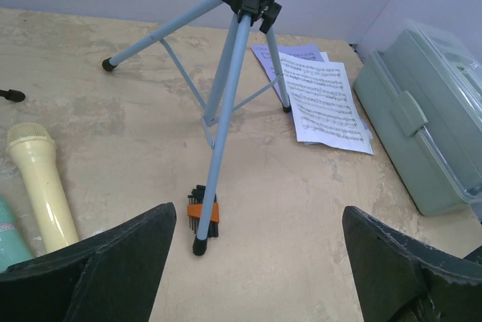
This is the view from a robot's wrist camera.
Is the yellow microphone at 31,145 on the gripper's right or left side? Tell me briefly. Left, judging by the image.
Is the light-blue tripod at 242,20 leftwards compared to the claw? Return a boolean. true
What is the depth gap between the gripper fingertips and the mint-green microphone at 7,251, along the approach direction only? Tell me briefly. Around 4.9 cm forward.
Measure the sideways offset of the mint-green microphone at 7,251 from the jaws. Tell me briefly. Probably 26.9 cm to the left.
How far forward until the jaws are level with the yellow microphone at 31,145? Answer in a sentence. The yellow microphone at 31,145 is 17.0 cm ahead.
Would a 20 cm advance of the TCP along its approach vector fall short of the light-blue tripod at 242,20? Return a boolean. true
